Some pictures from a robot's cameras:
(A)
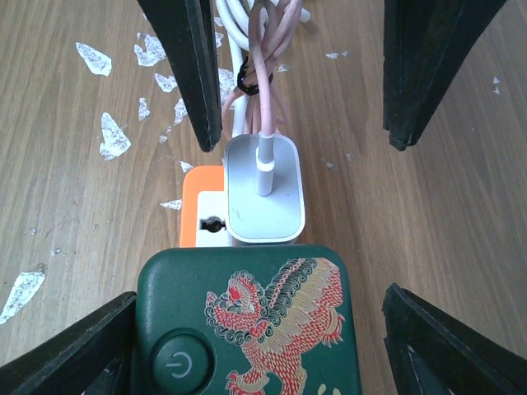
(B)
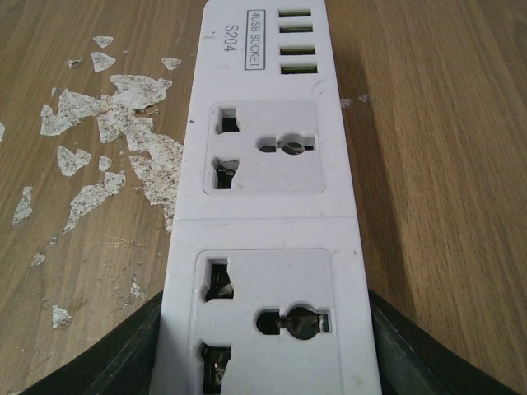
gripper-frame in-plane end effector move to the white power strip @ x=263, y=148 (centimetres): left: 0, up: 4
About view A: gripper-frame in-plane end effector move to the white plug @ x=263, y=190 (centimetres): left: 0, up: 3
